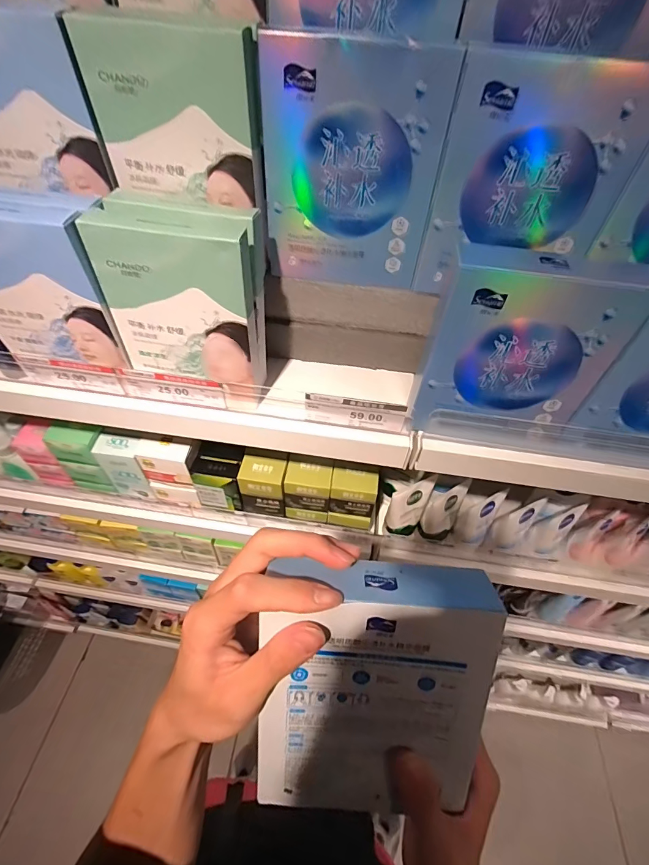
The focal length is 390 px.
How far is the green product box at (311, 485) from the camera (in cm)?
57.3
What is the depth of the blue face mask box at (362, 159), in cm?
32.7
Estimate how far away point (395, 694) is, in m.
0.24
